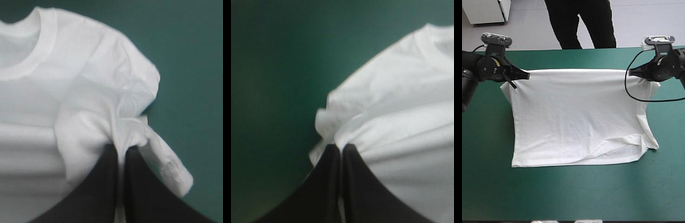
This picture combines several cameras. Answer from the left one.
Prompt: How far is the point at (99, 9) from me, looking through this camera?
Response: 35.5 cm

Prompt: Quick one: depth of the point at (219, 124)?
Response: 31.3 cm

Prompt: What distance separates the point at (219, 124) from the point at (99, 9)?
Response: 24.7 cm

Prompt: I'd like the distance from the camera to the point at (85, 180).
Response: 8.6 cm

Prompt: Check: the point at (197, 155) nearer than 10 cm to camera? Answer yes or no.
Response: no

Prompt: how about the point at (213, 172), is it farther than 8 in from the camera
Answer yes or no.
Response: yes

